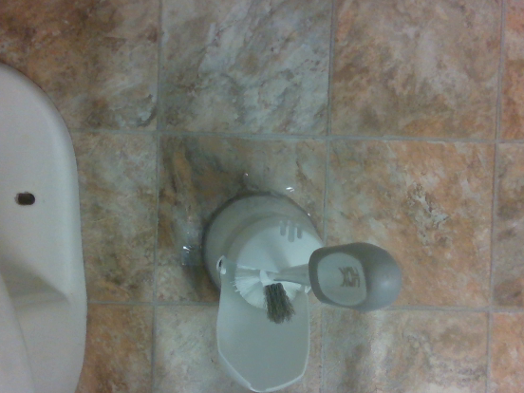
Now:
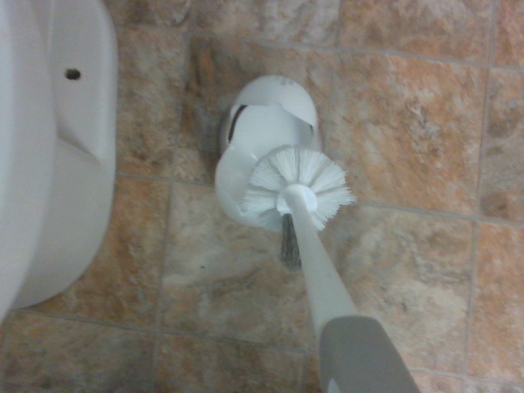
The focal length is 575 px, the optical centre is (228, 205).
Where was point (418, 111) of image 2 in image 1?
[422, 199]
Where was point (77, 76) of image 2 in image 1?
[31, 200]
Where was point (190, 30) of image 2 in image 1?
[159, 129]
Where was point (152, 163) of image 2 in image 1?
[129, 287]
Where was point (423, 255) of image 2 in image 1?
[437, 355]
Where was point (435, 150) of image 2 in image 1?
[443, 240]
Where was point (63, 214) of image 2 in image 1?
[39, 385]
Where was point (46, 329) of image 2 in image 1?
out of view
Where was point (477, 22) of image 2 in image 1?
[482, 93]
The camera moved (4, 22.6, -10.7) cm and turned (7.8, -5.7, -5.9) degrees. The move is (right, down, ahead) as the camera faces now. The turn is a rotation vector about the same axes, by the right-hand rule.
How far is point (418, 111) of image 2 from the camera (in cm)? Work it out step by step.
Match in image 1: (422, 199)
Lens distortion: small
Corrected for the turn = (422, 199) rotated by (-7.8, 5.7, 5.9) degrees = (486, 303)
Shift in y = 303 - 111 = 192 px
Pixels from centre = 303 - 205 = 98 px
Depth = (focal length * move down - pixels from centre * move ahead) / shift = (575 * 22.6 - 98 * (-10.7)) / 192 = (12995 - (-1048.6)) / 192 = 14043.6 / 192 = 73.1 cm
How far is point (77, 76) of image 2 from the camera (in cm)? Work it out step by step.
Match in image 1: (31, 200)
Lens distortion: small
Corrected for the turn = (31, 200) rotated by (-7.8, 5.7, 5.9) degrees = (90, 261)
Shift in y = 261 - 76 = 185 px
Pixels from centre = 261 - 205 = 56 px
Depth = (focal length * move down - pixels from centre * move ahead) / shift = (575 * 22.6 - 56 * (-10.7)) / 185 = (12995 - (-599.2)) / 185 = 13594.2 / 185 = 73.5 cm
